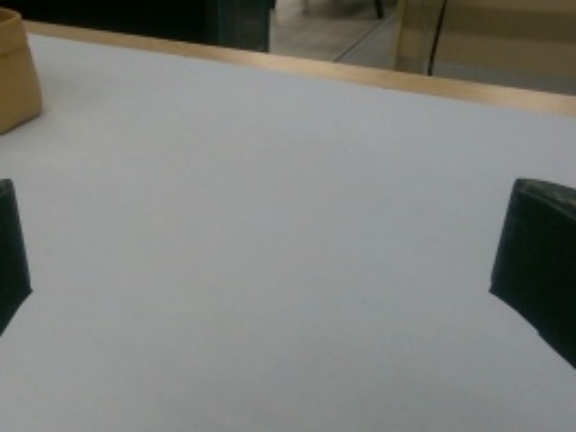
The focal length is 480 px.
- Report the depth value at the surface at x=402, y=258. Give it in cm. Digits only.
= 23.9
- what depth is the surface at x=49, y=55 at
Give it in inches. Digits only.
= 18.8
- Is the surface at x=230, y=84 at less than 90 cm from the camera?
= yes
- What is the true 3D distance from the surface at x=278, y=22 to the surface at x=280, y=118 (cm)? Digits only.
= 306.0
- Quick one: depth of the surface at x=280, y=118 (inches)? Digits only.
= 14.3
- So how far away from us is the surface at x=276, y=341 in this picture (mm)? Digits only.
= 195
